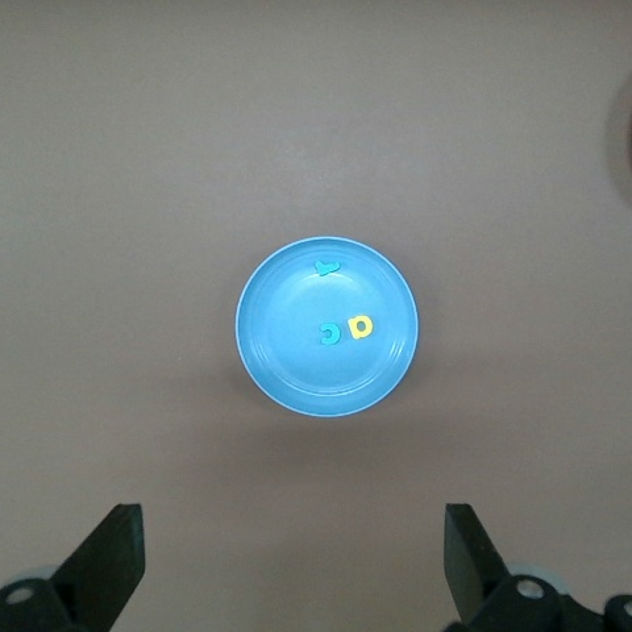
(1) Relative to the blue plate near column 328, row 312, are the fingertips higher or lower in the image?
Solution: lower
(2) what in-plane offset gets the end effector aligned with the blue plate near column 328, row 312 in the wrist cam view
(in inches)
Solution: right: 0.4 inches / up: 1.4 inches
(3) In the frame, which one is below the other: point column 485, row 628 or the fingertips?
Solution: point column 485, row 628
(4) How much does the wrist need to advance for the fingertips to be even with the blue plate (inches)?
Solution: 16.1 inches
